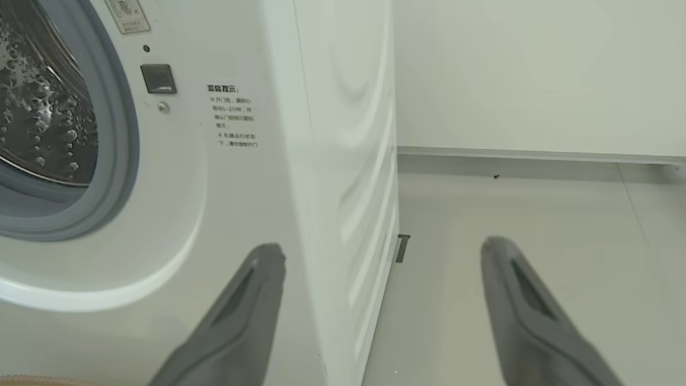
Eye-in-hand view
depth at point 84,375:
591mm
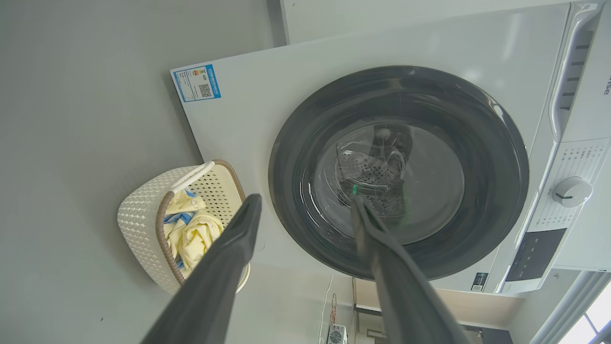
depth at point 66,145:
341mm
